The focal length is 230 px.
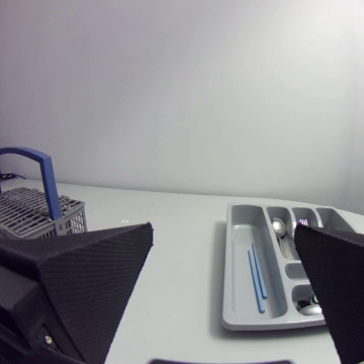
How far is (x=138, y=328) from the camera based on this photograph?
25.7cm

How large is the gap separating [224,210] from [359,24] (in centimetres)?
90.6

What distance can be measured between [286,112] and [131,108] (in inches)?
21.41

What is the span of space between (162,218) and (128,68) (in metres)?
0.540

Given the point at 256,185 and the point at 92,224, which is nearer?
the point at 92,224

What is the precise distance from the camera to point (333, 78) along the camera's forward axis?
632mm

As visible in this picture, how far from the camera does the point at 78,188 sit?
848 mm

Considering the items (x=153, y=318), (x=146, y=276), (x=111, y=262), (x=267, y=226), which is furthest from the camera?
(x=267, y=226)

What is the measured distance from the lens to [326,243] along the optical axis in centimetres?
6.7

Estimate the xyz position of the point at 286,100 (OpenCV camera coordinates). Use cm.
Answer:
(34.9, -27.9, 68.8)

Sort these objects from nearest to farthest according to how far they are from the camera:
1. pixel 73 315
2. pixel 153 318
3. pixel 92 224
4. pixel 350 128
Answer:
pixel 73 315, pixel 153 318, pixel 92 224, pixel 350 128

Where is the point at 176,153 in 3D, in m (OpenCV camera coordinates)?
(-0.020, -0.096, 0.800)

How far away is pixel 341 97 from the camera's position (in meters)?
0.646

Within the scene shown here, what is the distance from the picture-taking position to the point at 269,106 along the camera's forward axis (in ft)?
2.310

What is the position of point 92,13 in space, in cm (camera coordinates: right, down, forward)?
(-40.9, -66.6, 70.6)

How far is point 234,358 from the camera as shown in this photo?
0.205 metres

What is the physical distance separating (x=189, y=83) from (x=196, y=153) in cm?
24.2

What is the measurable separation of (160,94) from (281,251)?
62.0 cm

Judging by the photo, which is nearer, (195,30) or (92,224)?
(92,224)

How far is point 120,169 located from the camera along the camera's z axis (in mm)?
851

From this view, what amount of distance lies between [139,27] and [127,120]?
0.349m

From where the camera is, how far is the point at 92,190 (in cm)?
82.8

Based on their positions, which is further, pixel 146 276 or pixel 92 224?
pixel 92 224
